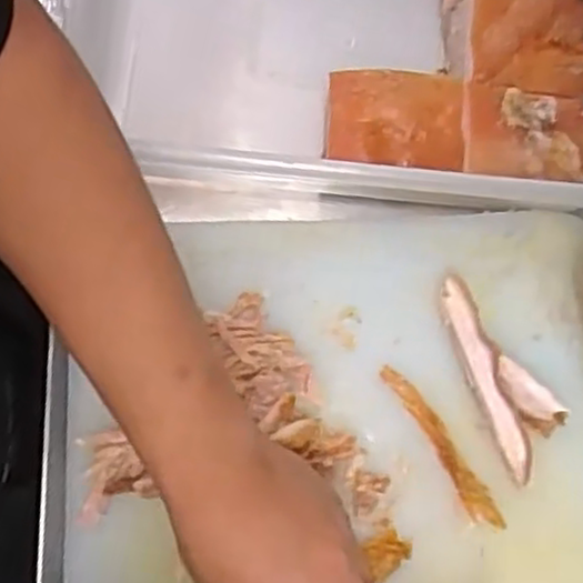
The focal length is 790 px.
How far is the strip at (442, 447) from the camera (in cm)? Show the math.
Edges: (392, 368), (494, 528)
Real size ~ 11.5 cm
Size in pixels = sqrt((494 - 392)**2 + (528 - 368)**2) = 190 px
Depth = focal length * real size / size in pixels = 790 * 11.5 / 190 = 47.8 cm
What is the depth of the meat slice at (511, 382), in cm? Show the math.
Edges: (444, 277), (530, 475)
Real size ~ 13.2 cm
Size in pixels = sqrt((530 - 444)**2 + (475 - 277)**2) = 216 px
Depth = focal length * real size / size in pixels = 790 * 13.2 / 216 = 48.3 cm
